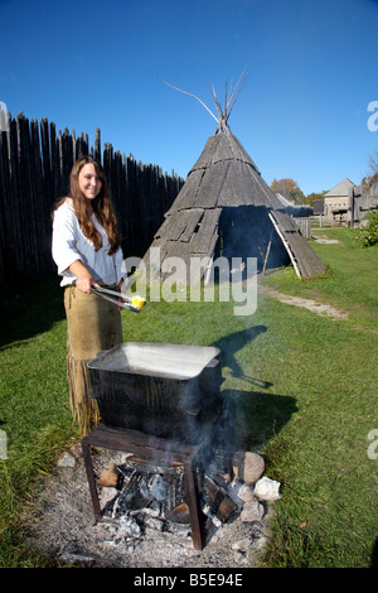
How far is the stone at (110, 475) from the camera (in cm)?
247.5
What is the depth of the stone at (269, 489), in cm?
232.8
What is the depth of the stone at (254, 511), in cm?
219.3
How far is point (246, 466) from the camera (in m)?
2.44
